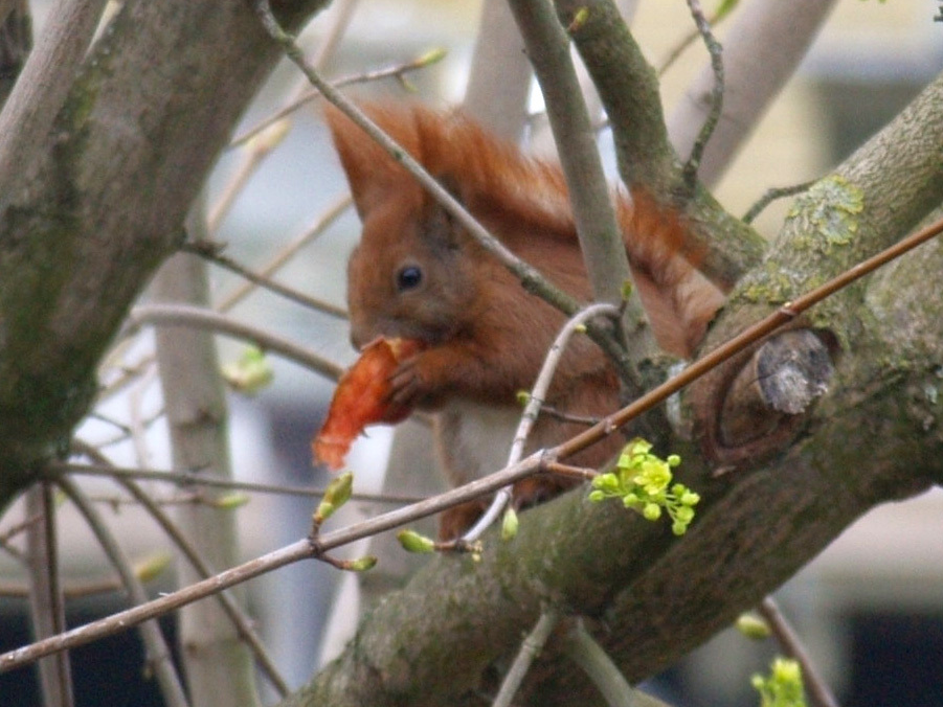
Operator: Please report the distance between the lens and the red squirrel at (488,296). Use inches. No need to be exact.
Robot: About 42 in
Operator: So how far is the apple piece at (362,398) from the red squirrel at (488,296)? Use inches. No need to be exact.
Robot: About 3 in
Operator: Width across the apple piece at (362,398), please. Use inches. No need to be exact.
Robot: About 1 in
